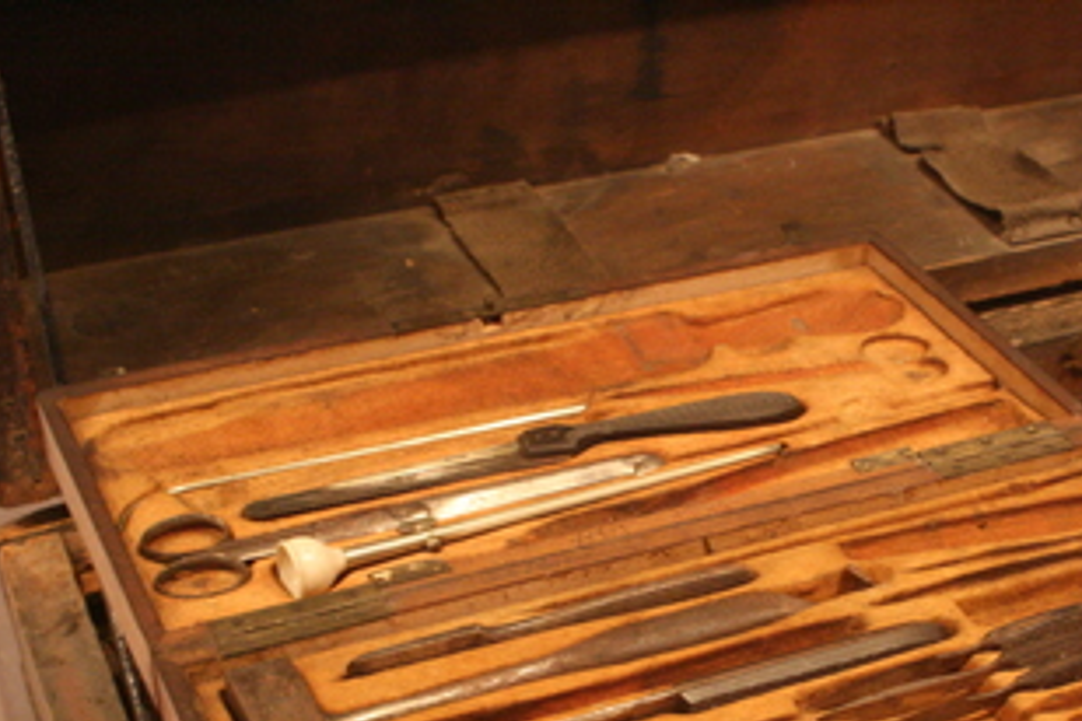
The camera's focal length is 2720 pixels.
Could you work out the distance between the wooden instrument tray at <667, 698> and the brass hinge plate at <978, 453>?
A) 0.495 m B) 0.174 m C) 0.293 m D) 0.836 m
B) 0.174 m

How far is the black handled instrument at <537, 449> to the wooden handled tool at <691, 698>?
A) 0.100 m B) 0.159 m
B) 0.159 m

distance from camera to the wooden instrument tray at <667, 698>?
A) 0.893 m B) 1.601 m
A) 0.893 m

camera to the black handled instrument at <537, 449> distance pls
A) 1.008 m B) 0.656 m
A) 1.008 m

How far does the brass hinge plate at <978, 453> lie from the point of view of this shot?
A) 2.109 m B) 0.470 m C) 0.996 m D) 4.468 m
C) 0.996 m

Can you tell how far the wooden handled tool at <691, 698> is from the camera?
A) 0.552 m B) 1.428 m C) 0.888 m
C) 0.888 m

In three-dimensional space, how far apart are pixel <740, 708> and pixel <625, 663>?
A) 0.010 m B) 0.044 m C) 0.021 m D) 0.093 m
B) 0.044 m

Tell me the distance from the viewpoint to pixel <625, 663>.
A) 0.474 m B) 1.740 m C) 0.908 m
C) 0.908 m

